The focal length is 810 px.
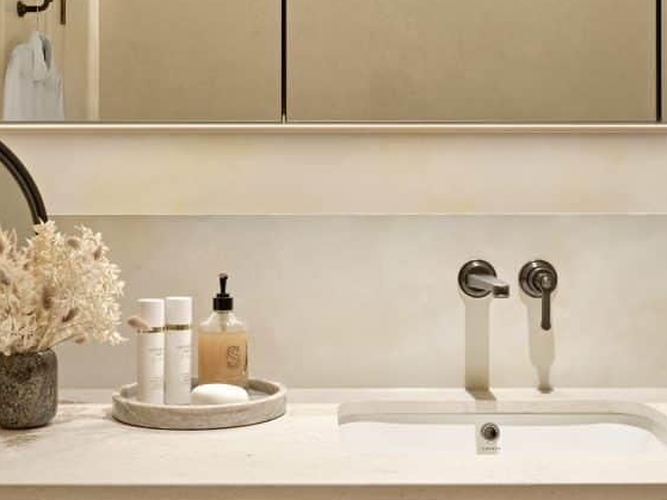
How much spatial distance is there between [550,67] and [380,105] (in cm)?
29

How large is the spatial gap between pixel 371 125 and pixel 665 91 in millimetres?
492

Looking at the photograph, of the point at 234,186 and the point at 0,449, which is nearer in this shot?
the point at 0,449

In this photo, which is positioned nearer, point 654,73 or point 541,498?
point 541,498

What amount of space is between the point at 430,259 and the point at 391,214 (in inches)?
4.2

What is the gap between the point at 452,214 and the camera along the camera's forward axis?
1372 millimetres

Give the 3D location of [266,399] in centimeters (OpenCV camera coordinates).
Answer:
(-10, 22, 117)

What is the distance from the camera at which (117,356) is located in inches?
54.9

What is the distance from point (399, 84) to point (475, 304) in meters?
0.40

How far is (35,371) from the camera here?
3.63 feet

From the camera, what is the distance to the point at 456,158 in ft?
4.49

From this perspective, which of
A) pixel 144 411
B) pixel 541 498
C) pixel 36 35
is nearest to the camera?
pixel 541 498

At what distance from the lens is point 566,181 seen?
1367 mm

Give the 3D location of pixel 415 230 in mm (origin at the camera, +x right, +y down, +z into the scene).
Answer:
(142, -33, 1394)

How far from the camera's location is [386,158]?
1.37 meters

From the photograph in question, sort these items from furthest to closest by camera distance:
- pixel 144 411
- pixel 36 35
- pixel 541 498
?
1. pixel 36 35
2. pixel 144 411
3. pixel 541 498

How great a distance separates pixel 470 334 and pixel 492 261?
0.13m

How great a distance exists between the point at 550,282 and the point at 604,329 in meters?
0.14

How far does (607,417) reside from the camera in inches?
51.4

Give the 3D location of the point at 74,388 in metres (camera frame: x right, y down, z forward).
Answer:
(-0.45, 0.24, 1.40)

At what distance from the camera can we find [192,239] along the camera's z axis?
1.39m

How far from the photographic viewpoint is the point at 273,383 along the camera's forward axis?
130 centimetres
